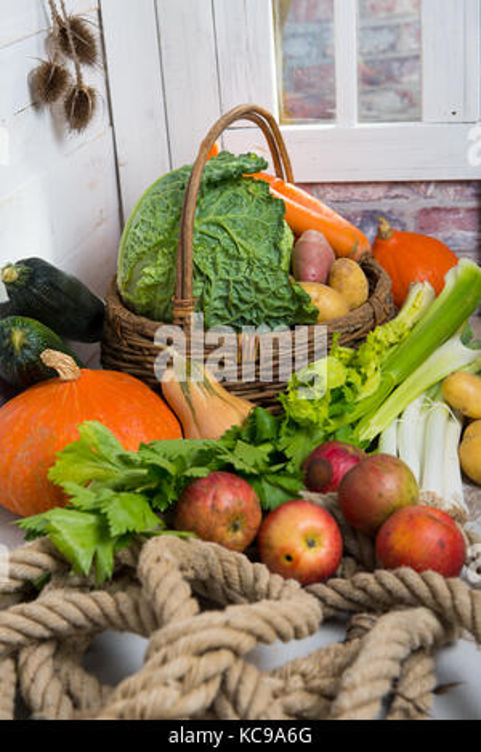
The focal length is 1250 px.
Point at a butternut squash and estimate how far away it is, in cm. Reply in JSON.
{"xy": [201, 401], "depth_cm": 127.1}
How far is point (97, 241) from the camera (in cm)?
160.0
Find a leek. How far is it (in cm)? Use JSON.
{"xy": [435, 449], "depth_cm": 126.7}
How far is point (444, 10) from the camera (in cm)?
157.9
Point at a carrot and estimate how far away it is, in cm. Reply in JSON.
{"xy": [316, 218], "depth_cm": 148.3}
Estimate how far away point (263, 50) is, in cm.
164.9
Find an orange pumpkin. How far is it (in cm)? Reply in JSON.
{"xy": [411, 258], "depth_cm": 157.7}
